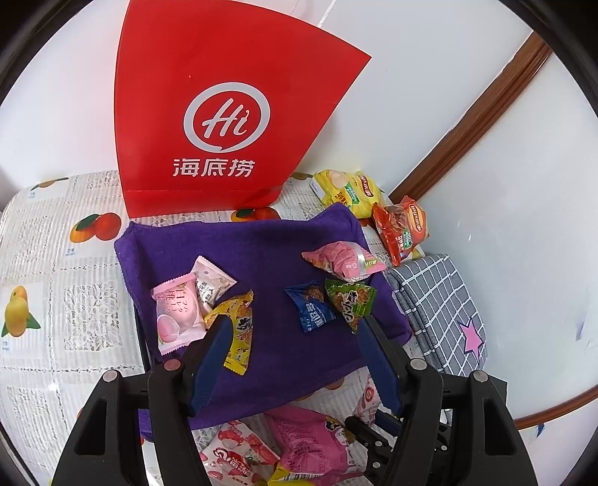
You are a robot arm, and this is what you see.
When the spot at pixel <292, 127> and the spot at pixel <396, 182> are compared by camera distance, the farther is the spot at pixel <396, 182>.
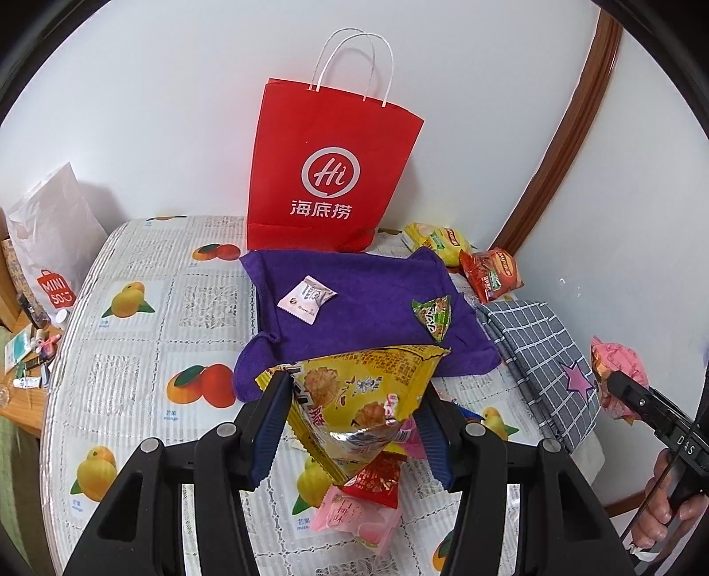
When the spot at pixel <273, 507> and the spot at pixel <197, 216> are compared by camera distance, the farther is the spot at pixel <197, 216>.
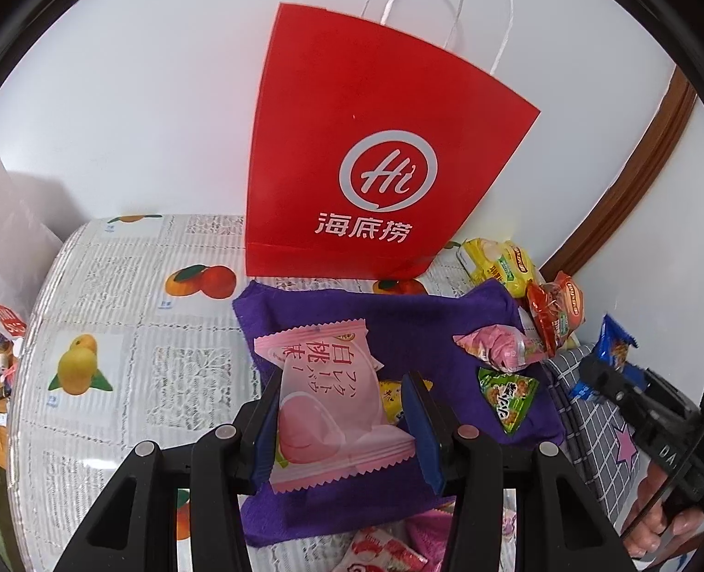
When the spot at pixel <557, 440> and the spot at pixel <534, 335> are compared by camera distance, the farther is the spot at pixel <534, 335>.
